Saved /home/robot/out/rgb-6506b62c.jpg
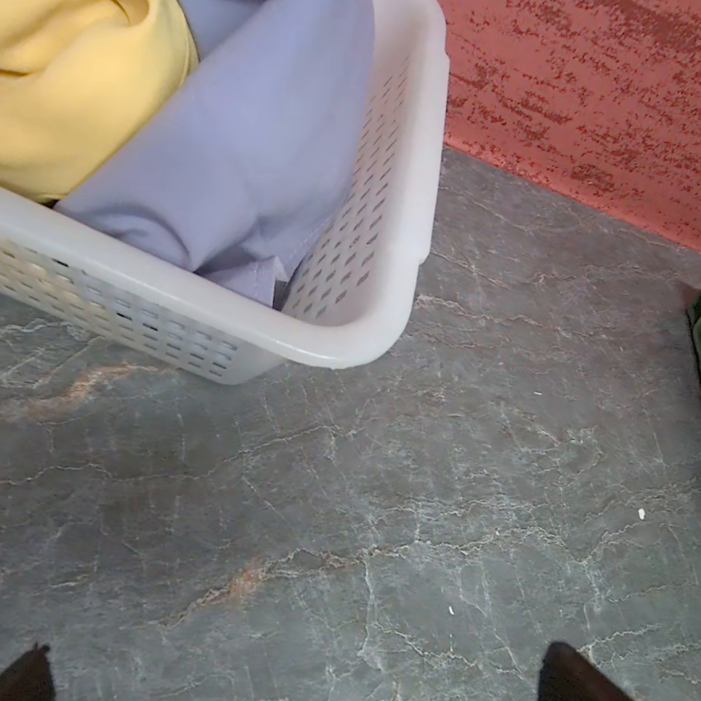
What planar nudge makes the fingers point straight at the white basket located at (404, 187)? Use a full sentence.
Aligning the claw with the white basket located at (404, 187) in the end effector's frame takes 44 millimetres to the right and 67 millimetres up.
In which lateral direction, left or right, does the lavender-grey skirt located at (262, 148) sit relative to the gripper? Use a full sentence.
To line up with the lavender-grey skirt located at (262, 148), the gripper must shift left.
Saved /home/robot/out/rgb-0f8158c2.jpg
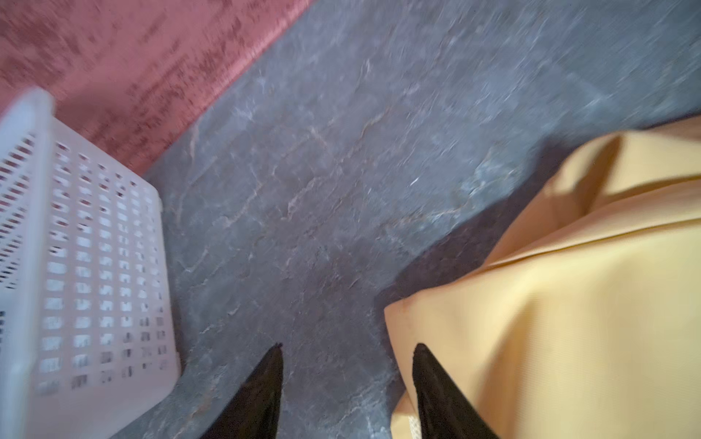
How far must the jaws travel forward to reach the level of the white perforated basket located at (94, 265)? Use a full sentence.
Depth-wise, along the approach, the white perforated basket located at (94, 265) lies in front of the fingers by 74 millimetres.
